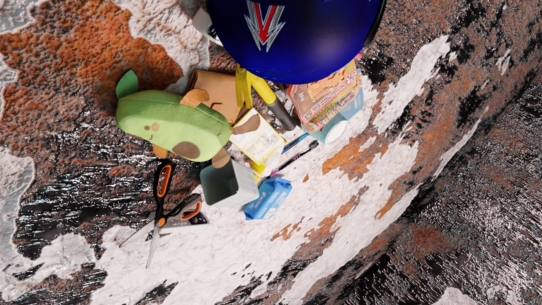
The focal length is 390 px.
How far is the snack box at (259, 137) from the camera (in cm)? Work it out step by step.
Endpoints: (238, 120), (271, 153)
Real size: about 10.7 cm
Size in pixels = sqrt((271 - 238)^2 + (153 - 120)^2) = 47 px
Distance from the camera = focal length * real size / size in pixels = 390 * 10.7 / 47 = 88.8 cm
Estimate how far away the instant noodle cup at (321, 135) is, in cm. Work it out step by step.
Endpoints: (291, 113), (348, 122)
Real size: about 14.2 cm
Size in pixels = sqrt((348 - 291)^2 + (122 - 113)^2) = 58 px
Distance from the camera = focal length * real size / size in pixels = 390 * 14.2 / 58 = 95.5 cm
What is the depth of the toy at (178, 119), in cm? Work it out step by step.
Endpoints: (115, 88), (258, 127)
Real size: about 25.6 cm
Size in pixels = sqrt((258 - 115)^2 + (127 - 88)^2) = 148 px
Distance from the camera = focal length * real size / size in pixels = 390 * 25.6 / 148 = 67.5 cm
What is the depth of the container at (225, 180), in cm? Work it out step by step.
Endpoints: (201, 183), (256, 183)
Real size: about 12.9 cm
Size in pixels = 256 - 201 = 55 px
Distance from the camera = focal length * real size / size in pixels = 390 * 12.9 / 55 = 91.5 cm
